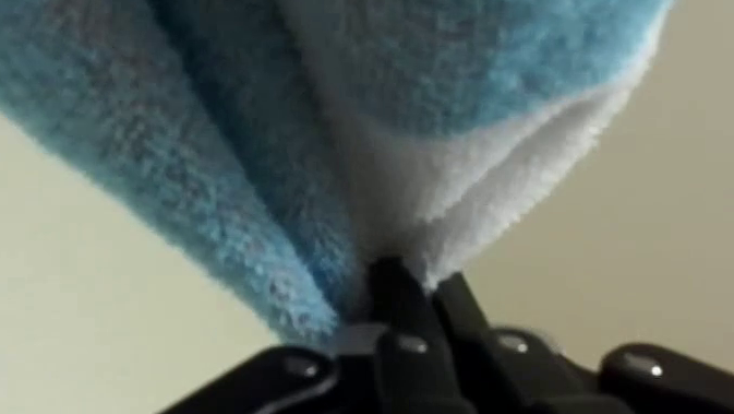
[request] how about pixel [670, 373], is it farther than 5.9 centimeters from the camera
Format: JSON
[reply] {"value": true}
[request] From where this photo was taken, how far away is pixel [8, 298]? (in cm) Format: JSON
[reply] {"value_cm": 46.7}
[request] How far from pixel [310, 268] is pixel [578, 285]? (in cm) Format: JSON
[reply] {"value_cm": 75.0}
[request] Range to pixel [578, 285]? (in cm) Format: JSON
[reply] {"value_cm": 86.3}
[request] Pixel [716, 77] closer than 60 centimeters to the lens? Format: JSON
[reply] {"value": false}
